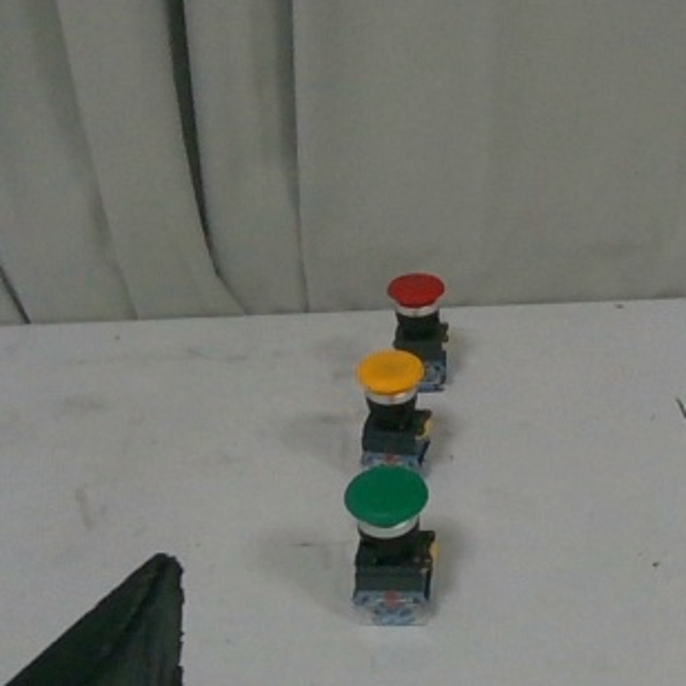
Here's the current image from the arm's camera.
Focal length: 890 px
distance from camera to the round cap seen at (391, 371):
19.6 in
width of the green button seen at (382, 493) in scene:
1.5 in
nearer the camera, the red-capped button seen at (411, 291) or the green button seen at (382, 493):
the green button
